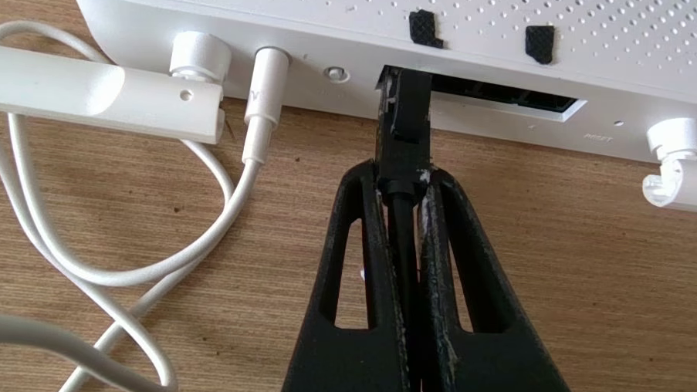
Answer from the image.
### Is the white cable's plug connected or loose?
The plug is connected to the white device.

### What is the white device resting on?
a brown wooden surface

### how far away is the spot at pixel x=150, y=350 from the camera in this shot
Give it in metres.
0.109

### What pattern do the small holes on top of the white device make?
dotted

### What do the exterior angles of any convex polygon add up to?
360 degrees

